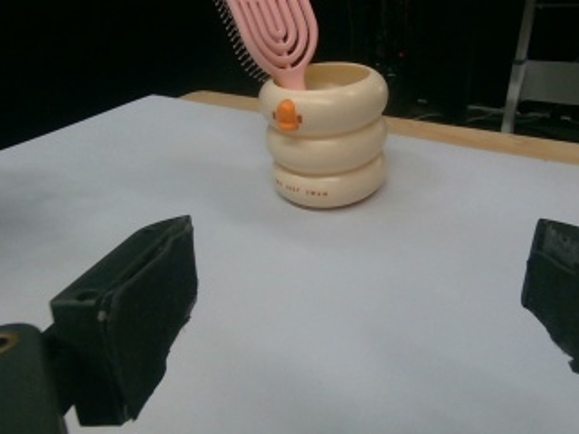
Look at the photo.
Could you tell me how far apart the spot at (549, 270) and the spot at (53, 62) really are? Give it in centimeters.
102.3
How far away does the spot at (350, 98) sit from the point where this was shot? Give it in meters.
0.279
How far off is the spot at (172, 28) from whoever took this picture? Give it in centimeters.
107.3
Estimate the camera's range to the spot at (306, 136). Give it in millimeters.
289
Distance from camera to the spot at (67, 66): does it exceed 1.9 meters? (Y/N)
N
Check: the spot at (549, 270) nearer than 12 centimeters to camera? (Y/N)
Y
